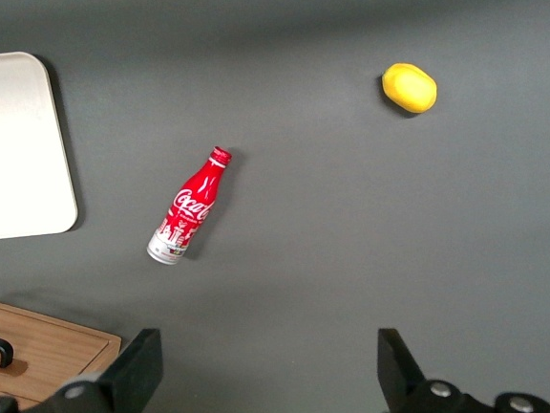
estimated depth of the red cola bottle located at (189, 206) ... 21.1 inches
the cabinet located at (46, 353) depth value ... 21.6 inches
sensor-to-spot at (539, 323) distance ... 23.6 inches
the spot at (245, 326) camera range ... 24.3 inches
the spot at (270, 283) z distance from camera ... 23.7 inches
camera depth of the spot at (472, 146) ... 21.7 inches
deeper of the spot at (156, 18) and the spot at (164, 303) ... the spot at (164, 303)
the spot at (406, 275) distance from lens ... 23.3 inches
